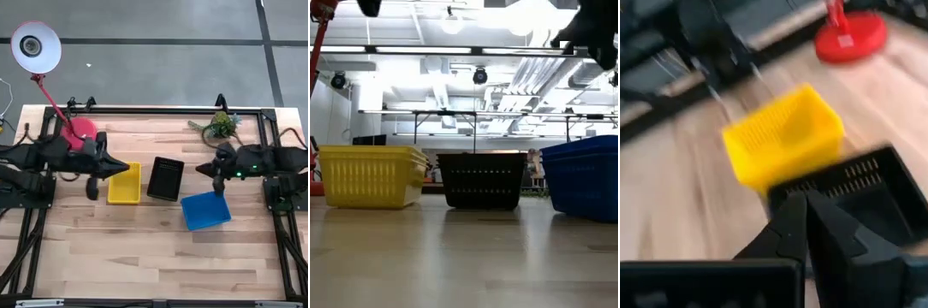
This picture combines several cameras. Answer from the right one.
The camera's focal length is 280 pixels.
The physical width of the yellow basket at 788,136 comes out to 15.4cm.
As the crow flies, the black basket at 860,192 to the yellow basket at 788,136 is 15.4cm.
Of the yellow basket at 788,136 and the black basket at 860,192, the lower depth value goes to the black basket.
